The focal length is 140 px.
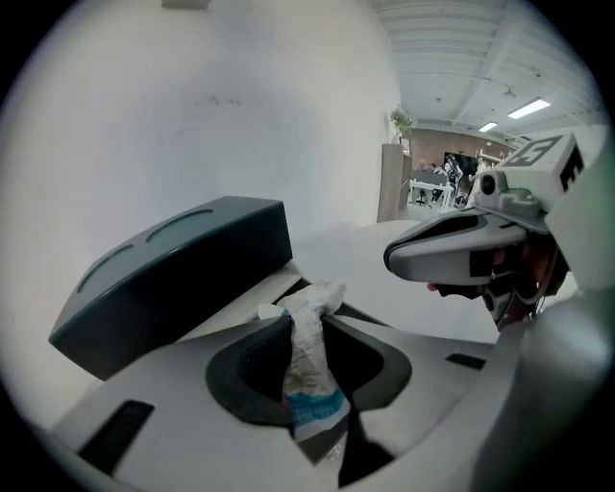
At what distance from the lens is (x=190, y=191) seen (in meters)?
0.173

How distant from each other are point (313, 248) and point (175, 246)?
0.304 m

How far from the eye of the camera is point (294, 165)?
0.310m

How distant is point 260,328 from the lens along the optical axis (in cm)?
7.4

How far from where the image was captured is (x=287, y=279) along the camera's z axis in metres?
0.163

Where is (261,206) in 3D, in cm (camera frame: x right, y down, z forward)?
(-4.2, -3.8, 12.9)

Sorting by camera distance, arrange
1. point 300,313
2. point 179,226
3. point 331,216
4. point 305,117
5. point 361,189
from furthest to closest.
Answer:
point 361,189 > point 331,216 > point 305,117 > point 179,226 > point 300,313

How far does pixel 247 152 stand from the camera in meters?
0.220

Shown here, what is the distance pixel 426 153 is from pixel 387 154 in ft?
11.764

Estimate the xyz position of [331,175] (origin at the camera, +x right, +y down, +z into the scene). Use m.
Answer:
(0.074, -0.226, 0.428)

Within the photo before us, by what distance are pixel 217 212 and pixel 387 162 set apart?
40.26 inches

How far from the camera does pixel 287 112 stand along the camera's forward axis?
0.804 feet

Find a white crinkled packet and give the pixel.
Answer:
(309, 369)

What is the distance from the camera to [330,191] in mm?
450

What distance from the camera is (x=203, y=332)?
10.7 cm

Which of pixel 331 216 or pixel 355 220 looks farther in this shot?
pixel 355 220

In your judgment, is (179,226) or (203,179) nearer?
(179,226)

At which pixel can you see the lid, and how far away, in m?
(174, 278), 0.080 m

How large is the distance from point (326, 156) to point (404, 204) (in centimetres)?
117.4
